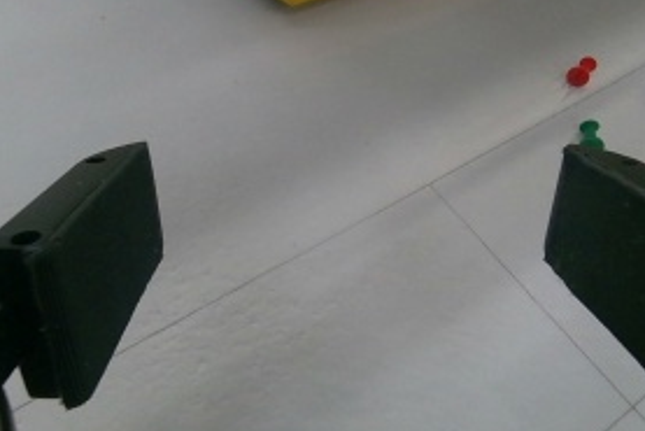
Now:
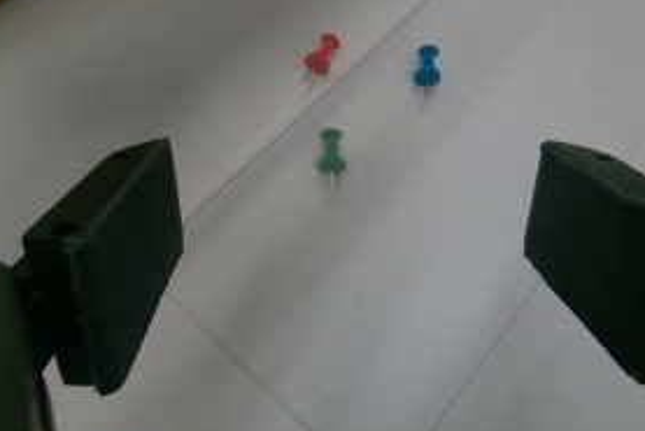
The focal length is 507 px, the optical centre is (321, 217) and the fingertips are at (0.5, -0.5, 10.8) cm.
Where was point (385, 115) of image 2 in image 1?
[629, 126]
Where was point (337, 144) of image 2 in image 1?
[595, 134]
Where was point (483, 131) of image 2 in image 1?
out of view
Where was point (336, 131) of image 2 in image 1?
[595, 123]
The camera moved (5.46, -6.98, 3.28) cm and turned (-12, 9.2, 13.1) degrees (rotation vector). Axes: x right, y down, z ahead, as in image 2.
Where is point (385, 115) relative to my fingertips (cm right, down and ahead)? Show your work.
In image 1: (629, 126)
Lens distortion: small
With the camera's turn undone = (629, 126) rotated by (12, -9.2, -13.1) degrees = (505, -37)
Parallax in y = -37 - 115 = -152 px
Pixels from centre = -37 - 217 = -254 px
Depth = (focal length × move down - pixels from centre × move ahead) / parallax = (507 × (-6.98) - (-254) × 3.28) / (-152) = (-3538.86 - (-833.12)) / (-152) = -2705.74 / (-152) = 17.8 cm
Right of the camera = (x - centre x) × depth / focal length = (385 - 321) × 17.8 / 507 = 2.2 cm
Down from the camera = (y - centre y) × depth / focal length = (115 - 217) × 17.8 / 507 = -3.6 cm
From the fingertips = (right, down, depth) - fingertips = (2.2, -3.6, 17.8) - (0.5, -0.5, 10.8) = (1.7, -3.1, 7.0) cm
Would the fingertips close on that exact spot? no
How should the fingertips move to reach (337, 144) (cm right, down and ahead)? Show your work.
In image 1: (595, 134)
Lens distortion: small
With the camera's turn undone = (595, 134) rotated by (12, -9.2, -13.1) degrees = (475, -23)
Parallax in y = -23 - 144 = -167 px
Pixels from centre = -23 - 217 = -240 px
Depth = (focal length × move down - pixels from centre × move ahead) / parallax = (507 × (-6.98) - (-240) × 3.28) / (-167) = (-3538.86 - (-787.2)) / (-167) = -2751.66 / (-167) = 16.5 cm
Right of the camera = (x - centre x) × depth / focal length = (337 - 321) × 16.5 / 507 = 0.5 cm
Down from the camera = (y - centre y) × depth / focal length = (144 - 217) × 16.5 / 507 = -2.4 cm
From the fingertips = (right, down, depth) - fingertips = (0.5, -2.4, 16.5) - (0.5, -0.5, 10.8) = (0.0, -1.9, 5.7) cm
Would the fingertips close on that exact spot? no
